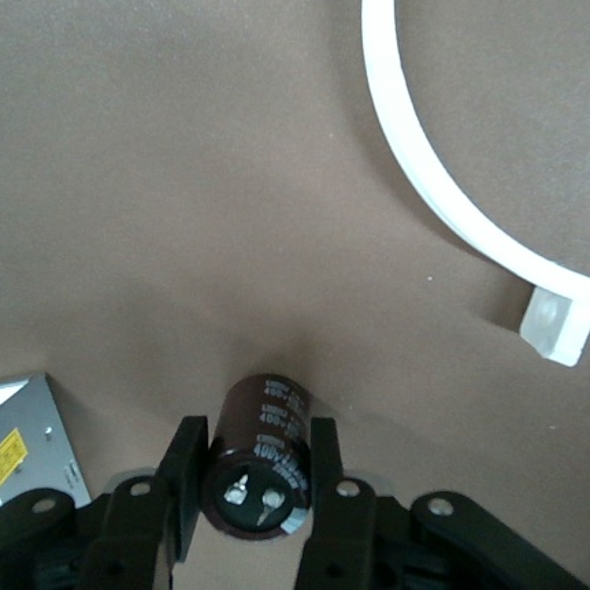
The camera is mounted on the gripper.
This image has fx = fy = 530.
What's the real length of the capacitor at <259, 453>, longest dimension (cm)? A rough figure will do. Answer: about 5 centimeters
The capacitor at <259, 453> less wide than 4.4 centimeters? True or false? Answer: true
